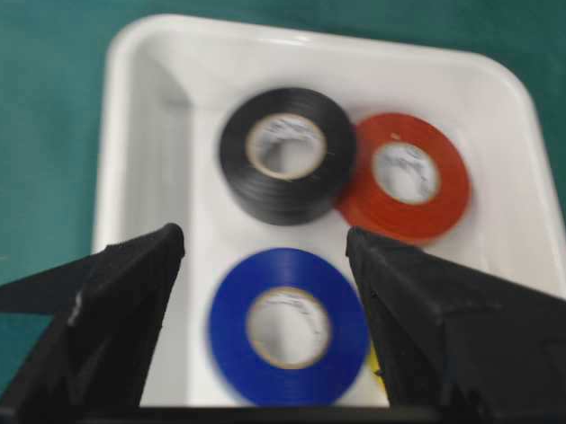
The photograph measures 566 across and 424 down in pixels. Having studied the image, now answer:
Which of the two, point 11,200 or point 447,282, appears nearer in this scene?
point 447,282

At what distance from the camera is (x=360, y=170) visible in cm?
30.4

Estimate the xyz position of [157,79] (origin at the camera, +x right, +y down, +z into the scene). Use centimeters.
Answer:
(-6.3, -6.7, 29.7)

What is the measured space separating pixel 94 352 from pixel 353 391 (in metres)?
0.20

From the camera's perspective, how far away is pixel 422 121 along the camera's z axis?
32.6 cm

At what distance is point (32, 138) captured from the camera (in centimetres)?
29.3

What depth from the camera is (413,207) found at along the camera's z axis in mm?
302

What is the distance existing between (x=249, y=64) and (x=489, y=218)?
156mm

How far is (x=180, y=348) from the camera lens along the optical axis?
0.873 feet

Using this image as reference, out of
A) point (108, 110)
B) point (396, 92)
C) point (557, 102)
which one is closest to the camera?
point (108, 110)

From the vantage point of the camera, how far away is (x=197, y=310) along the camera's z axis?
0.28 metres

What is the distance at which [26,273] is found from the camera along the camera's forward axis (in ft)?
0.87

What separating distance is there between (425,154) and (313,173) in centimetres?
7.4

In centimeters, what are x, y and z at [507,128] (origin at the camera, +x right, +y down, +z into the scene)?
(12.4, -4.6, 32.4)

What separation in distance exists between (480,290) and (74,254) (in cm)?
21.9

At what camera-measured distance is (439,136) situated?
325 millimetres

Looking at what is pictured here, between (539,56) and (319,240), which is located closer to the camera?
(319,240)

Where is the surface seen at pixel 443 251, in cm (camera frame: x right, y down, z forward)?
(8.7, 2.2, 31.8)

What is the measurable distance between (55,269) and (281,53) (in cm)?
21.6

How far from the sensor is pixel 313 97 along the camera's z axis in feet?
0.97

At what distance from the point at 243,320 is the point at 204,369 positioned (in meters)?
0.03

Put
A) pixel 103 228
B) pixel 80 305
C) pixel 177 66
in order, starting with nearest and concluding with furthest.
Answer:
pixel 80 305 < pixel 103 228 < pixel 177 66

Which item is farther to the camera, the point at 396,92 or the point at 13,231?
the point at 396,92
